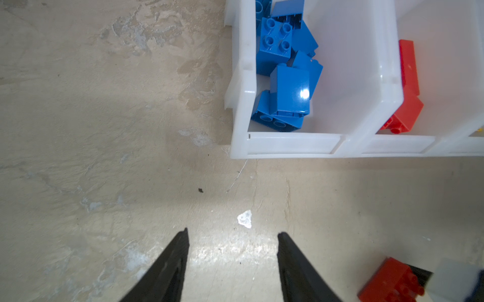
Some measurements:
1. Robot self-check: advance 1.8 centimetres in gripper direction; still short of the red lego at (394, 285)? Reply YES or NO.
YES
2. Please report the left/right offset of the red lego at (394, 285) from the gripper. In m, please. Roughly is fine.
0.18 right
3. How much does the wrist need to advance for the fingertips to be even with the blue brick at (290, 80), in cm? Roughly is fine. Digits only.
10
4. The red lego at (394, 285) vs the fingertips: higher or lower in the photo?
lower
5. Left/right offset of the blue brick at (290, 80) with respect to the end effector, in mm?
52 right
